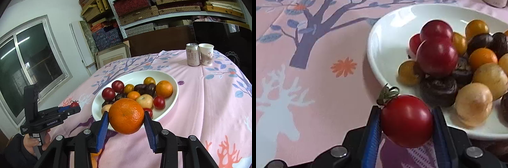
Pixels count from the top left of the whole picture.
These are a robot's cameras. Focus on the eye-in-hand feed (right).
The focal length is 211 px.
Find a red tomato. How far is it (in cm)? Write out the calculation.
Location: (407, 120)
Opposite edges: (381, 121), (433, 121)
Apparent size = 433 − 381 = 52 px
Actual size ≈ 2.8 cm
Depth = focal length × actual size ÷ apparent size = 211 × 2.8 ÷ 52 = 11.4 cm
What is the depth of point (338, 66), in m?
0.252
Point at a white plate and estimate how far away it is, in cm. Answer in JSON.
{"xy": [385, 44], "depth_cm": 26.7}
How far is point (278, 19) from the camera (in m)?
0.325
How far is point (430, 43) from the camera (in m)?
0.202
